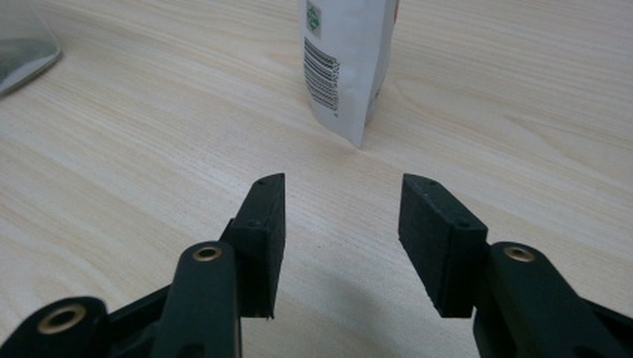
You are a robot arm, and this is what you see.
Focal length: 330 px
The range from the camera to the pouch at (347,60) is 0.138 m.
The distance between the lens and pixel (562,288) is 0.057 m.
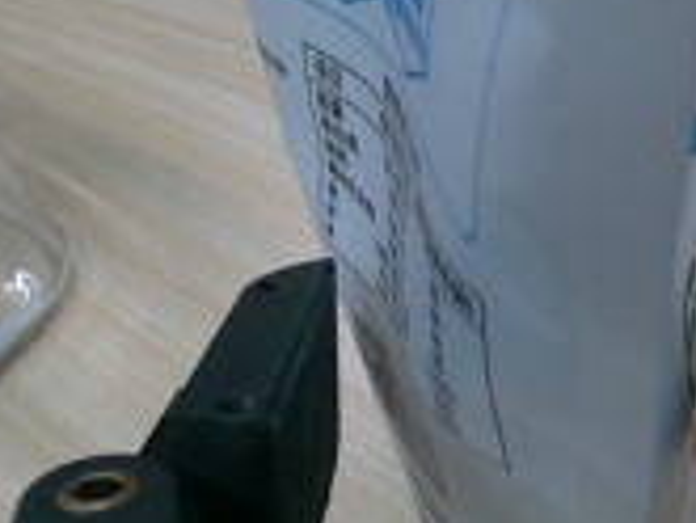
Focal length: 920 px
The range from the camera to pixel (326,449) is 0.094 m.
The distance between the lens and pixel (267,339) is 0.087 m.
